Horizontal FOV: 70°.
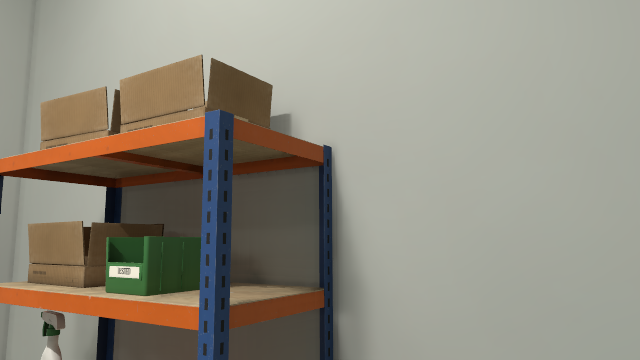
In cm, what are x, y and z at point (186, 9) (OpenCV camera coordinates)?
(-45.1, -57.6, 154.5)

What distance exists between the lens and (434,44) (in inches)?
41.55

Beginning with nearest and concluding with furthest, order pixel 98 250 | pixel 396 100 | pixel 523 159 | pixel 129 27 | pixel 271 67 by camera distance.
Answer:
pixel 523 159 → pixel 396 100 → pixel 98 250 → pixel 271 67 → pixel 129 27

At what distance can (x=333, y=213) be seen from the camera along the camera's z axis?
1.149m

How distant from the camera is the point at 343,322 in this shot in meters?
1.100

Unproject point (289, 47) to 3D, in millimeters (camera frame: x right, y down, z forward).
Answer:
(-86, -372, 1286)

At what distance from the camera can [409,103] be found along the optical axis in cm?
107.2

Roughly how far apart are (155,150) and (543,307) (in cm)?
93.5

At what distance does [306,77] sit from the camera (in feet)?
4.075

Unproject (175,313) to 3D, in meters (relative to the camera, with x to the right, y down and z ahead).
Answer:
(-0.266, 0.245, 0.841)

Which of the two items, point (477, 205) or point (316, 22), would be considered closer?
point (477, 205)

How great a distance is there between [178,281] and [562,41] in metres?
0.956

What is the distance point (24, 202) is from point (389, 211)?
170.8 centimetres

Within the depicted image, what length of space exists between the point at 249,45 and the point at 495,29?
2.322 feet

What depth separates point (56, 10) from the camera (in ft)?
6.633

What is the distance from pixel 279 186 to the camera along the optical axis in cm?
125.0

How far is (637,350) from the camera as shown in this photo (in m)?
0.793

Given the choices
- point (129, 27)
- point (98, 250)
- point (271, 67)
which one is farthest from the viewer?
point (129, 27)

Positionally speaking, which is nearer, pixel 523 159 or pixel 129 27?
pixel 523 159

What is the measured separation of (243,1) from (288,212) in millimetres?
677

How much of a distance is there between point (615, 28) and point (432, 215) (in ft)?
1.643

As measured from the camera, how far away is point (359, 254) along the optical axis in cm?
109.7
